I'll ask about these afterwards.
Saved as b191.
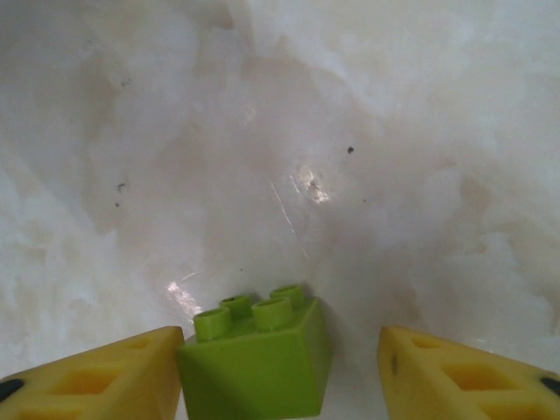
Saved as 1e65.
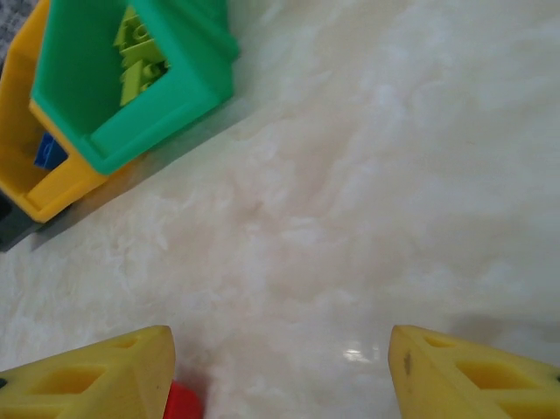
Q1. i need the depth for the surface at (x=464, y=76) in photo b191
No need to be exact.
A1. 95 mm, roughly.

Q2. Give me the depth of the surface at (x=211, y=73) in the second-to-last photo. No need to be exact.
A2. Looks like 113 mm.

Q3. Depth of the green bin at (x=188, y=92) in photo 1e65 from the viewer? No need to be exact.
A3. 189 mm, roughly.

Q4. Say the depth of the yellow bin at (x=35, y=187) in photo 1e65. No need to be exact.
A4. 298 mm from the camera.

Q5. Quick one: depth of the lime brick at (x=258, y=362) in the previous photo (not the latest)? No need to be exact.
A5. Depth: 78 mm.

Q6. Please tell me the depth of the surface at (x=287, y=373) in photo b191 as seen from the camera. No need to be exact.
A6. About 77 mm.

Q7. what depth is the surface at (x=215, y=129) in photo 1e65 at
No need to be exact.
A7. Roughly 228 mm from the viewpoint.

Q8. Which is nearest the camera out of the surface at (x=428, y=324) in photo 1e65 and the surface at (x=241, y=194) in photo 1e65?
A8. The surface at (x=428, y=324) in photo 1e65, it seems.

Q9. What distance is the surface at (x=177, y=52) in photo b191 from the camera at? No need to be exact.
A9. Somewhere near 116 mm.

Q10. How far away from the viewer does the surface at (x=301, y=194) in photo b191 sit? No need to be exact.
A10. It's roughly 106 mm from the lens.

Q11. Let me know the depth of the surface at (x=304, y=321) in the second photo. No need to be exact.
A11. It's about 154 mm away.

